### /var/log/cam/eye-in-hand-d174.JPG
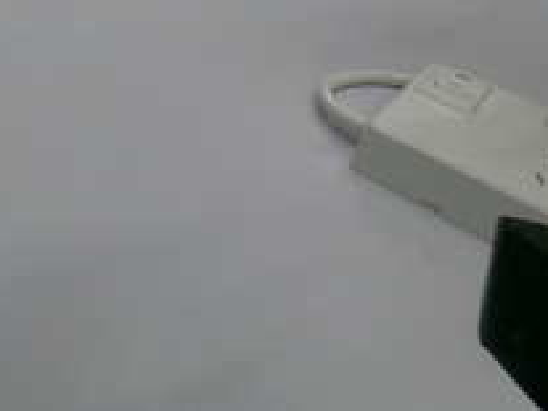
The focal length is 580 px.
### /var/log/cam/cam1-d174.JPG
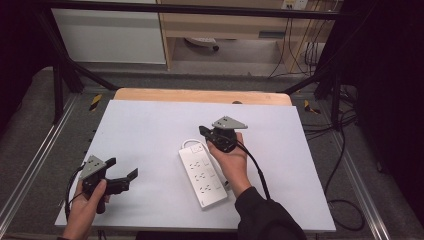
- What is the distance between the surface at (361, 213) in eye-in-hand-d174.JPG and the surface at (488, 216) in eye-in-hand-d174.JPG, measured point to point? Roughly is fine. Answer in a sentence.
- Taking depth into account, the surface at (361, 213) in eye-in-hand-d174.JPG and the surface at (488, 216) in eye-in-hand-d174.JPG are 5 cm apart.
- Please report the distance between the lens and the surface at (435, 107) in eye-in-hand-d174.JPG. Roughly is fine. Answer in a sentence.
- The camera is separated from the surface at (435, 107) in eye-in-hand-d174.JPG by 28 cm.
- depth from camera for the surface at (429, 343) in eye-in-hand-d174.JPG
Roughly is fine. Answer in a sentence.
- The surface at (429, 343) in eye-in-hand-d174.JPG sits 21 cm from the camera.
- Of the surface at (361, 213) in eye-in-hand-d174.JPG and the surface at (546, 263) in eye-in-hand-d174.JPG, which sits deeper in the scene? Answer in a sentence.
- Of the pair the surface at (361, 213) in eye-in-hand-d174.JPG and the surface at (546, 263) in eye-in-hand-d174.JPG, the one farther out is the surface at (361, 213) in eye-in-hand-d174.JPG.
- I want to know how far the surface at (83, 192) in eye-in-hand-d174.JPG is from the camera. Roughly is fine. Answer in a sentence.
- The distance from the camera to the surface at (83, 192) in eye-in-hand-d174.JPG is 22 cm.
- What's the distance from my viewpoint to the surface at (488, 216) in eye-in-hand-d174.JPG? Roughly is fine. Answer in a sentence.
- The estimated depth of the surface at (488, 216) in eye-in-hand-d174.JPG from the camera is 25 cm.
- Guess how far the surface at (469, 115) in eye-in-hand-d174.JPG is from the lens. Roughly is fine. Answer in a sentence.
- The camera depth at the surface at (469, 115) in eye-in-hand-d174.JPG is 28 cm.
